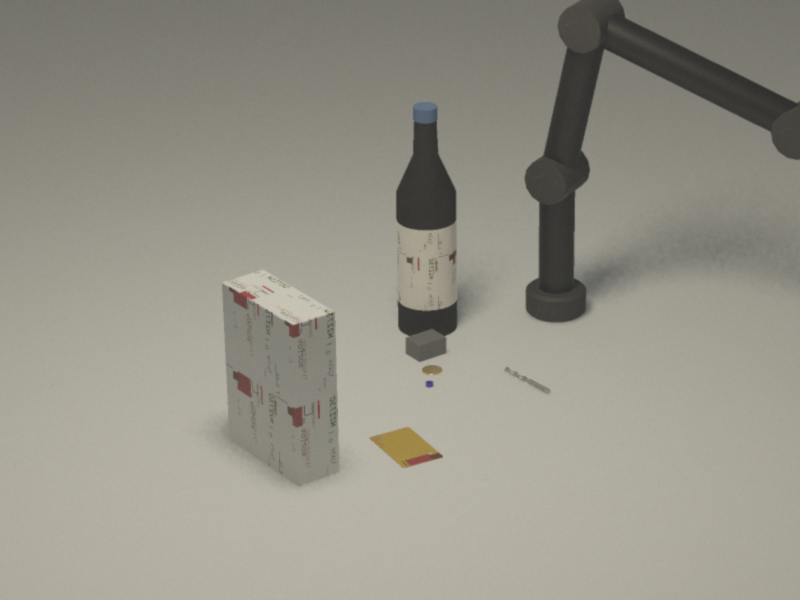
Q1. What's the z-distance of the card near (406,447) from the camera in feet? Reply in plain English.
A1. 10.2 feet, roughly.

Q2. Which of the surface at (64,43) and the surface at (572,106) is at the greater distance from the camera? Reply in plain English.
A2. Farther: the surface at (64,43)

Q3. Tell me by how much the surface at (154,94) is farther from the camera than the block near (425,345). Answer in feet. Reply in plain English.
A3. It's 2.8 feet deeper.

